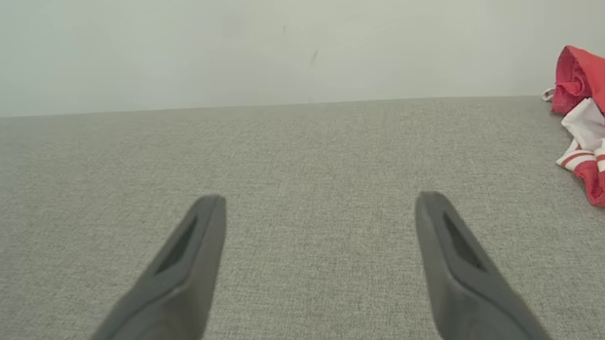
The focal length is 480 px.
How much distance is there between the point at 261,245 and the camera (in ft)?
0.85

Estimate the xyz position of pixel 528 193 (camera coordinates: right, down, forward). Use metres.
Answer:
(0.135, 0.013, 0.270)

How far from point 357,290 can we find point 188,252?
0.14 meters

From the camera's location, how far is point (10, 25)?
2.161 ft

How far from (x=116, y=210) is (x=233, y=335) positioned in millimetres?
139

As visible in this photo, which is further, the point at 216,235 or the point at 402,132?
the point at 402,132

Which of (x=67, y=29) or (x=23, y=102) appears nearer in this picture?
(x=67, y=29)

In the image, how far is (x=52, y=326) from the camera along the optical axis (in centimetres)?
23.3

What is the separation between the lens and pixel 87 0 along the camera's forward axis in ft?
2.04

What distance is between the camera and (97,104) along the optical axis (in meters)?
0.69

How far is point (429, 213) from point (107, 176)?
1.002 feet

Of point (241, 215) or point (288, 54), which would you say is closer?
point (241, 215)

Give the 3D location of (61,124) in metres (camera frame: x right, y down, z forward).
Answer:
(-0.233, -0.045, 0.477)

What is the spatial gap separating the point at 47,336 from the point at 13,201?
5.73 inches

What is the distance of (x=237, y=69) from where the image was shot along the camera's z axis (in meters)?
0.63

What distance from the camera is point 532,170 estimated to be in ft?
0.95

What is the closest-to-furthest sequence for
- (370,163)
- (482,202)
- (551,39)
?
(482,202), (370,163), (551,39)

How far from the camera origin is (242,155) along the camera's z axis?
1.176 feet

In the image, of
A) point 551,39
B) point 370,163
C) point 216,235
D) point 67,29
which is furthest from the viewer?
point 67,29

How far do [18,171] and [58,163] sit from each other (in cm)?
3.1

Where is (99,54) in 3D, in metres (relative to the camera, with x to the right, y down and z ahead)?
(-0.267, -0.154, 0.654)

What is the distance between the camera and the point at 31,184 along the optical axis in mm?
357

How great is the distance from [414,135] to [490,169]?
0.240 ft
